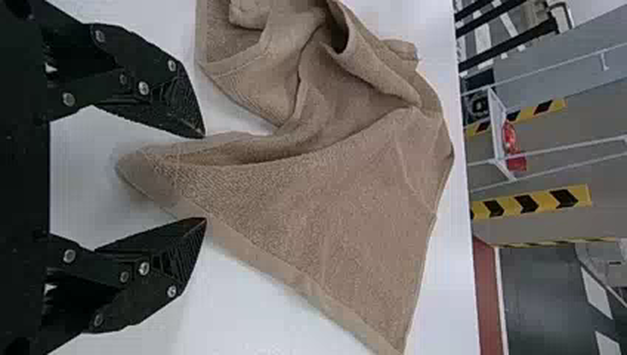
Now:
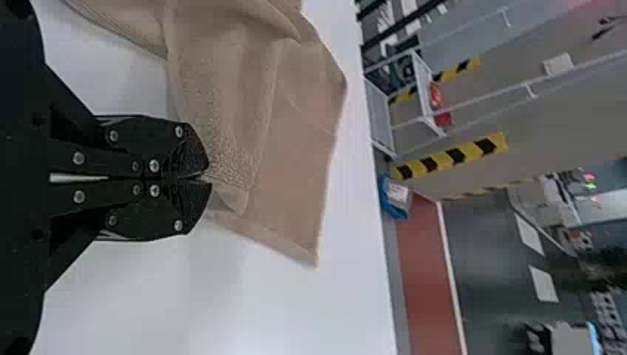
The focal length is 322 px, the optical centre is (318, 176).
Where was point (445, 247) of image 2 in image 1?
[500, 298]
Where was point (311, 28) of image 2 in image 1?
[436, 101]
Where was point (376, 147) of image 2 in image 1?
hidden
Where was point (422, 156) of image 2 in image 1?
[486, 198]
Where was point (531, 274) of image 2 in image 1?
[596, 341]
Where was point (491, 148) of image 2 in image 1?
[571, 201]
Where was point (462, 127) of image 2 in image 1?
[537, 174]
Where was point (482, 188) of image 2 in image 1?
[552, 241]
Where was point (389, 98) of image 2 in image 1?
hidden
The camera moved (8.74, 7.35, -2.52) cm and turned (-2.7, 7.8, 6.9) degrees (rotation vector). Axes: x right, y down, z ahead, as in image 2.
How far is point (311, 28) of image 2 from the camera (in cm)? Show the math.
Match in image 1: (436, 101)
Lens distortion: small
With the camera's turn undone = (436, 101) rotated by (2.7, -7.8, -6.9) degrees = (379, 77)
Shift in x = 379 - 311 = 68 px
Pixels from centre = 379 - 318 = 61 px
Depth = (focal length · move right - pixels from centre · move ahead) / shift = (322 · 8.74 - 61 · (-2.52)) / 68 = (2814.28 - (-153.72)) / 68 = 2968 / 68 = 43.6 cm
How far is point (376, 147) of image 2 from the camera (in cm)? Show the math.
Match in image 1: hidden, so can't triangulate
Depth by eye ≈ 224.4 cm
